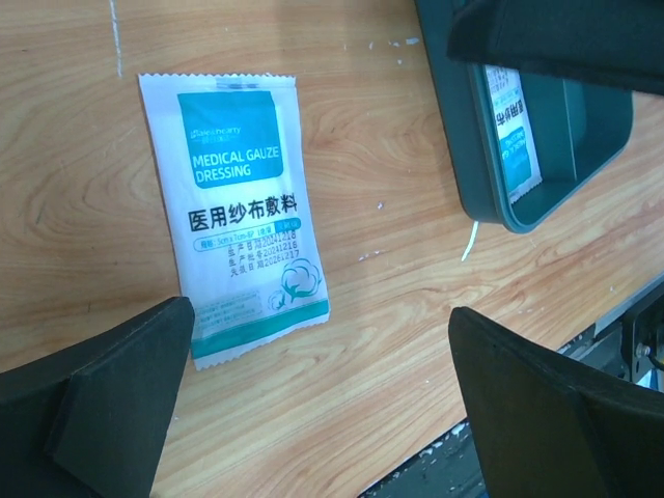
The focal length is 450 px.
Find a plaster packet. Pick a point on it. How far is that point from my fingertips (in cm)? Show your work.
Where the fingertips would meet: pixel (318, 309), depth ~ 14.9 cm
Plaster packet: pixel (222, 118), depth ~ 15.8 cm
Ahead = object depth - fingertip depth = 15.8 - 14.9 = 0.9 cm
Right of the fingertips ~ -3.4 cm
Down from the fingertips ~ -6.6 cm
Straight-line distance = sqrt(ahead**2 + right**2 + down**2) = sqrt(0.9**2 + (-3.4)**2 + (-6.6)**2) = 7.5 cm
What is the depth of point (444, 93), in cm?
21.6
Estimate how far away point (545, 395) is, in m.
0.083
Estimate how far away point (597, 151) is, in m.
0.290
